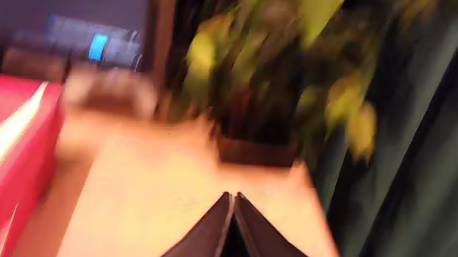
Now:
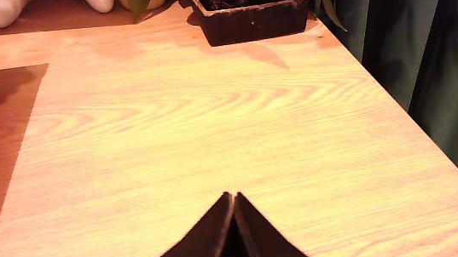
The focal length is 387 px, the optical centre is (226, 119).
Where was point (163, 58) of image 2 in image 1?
[182, 168]
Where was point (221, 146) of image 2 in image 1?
hidden
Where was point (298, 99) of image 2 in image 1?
hidden
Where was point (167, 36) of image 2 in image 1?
[189, 149]
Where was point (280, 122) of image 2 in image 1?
hidden
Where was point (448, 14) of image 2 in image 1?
[405, 179]
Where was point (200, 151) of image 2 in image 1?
hidden
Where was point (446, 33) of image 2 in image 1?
[402, 193]
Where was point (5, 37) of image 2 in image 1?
[71, 118]
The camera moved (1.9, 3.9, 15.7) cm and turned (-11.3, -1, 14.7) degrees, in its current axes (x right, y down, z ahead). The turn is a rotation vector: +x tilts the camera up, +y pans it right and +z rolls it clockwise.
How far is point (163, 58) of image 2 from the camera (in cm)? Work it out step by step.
In image 1: (182, 168)
Lens distortion: small
Without the rotation = (182, 168) rotated by (11.3, 1, -14.7) degrees = (193, 101)
Parallax in y = 101 − 58 = 43 px
Pixels from centre = 101 − 119 = -18 px
Depth = (focal length × move down − pixels from centre × move ahead) / parallax = (387 × 3.9 − (-18) × 15.7) / 43 = (1509.3 − (-282.6)) / 43 = 1791.9 / 43 = 41.7 cm
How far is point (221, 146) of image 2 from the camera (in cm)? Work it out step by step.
In image 1: hidden, so can't triangulate
Depth by eye ≈ 31.0 cm
